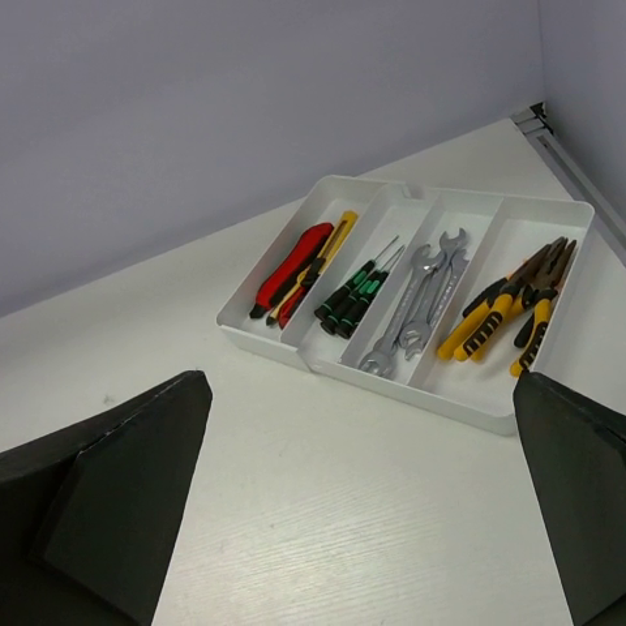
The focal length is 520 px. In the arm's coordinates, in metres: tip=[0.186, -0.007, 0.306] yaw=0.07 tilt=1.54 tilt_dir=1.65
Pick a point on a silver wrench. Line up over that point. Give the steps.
Silver wrench: at (378, 361)
Going straight down, the gripper lands at: (494, 593)
Offset right in the picture ≈ -0.083 m
Offset up in the picture ≈ 0.214 m
Picture right, in the arm's axes = (cos(yaw), sin(yaw)) = (cos(0.07), sin(0.07)) = (0.998, 0.070)
Picture up, in the arm's axes = (-sin(yaw), cos(yaw)) = (-0.070, 0.998)
Move = offset right × picture right + offset up × picture up = -0.083 × (0.998, 0.070) + 0.214 × (-0.070, 0.998) = (-0.098, 0.208) m
Target = tip + move = (0.186, -0.007) + (-0.098, 0.208) = (0.088, 0.201) m
Distance to move = √((-0.098)² + 0.208²) = 0.230 m
Lined up before moving (within 0.02 m)? 0.230 ≥ 0.02, so no
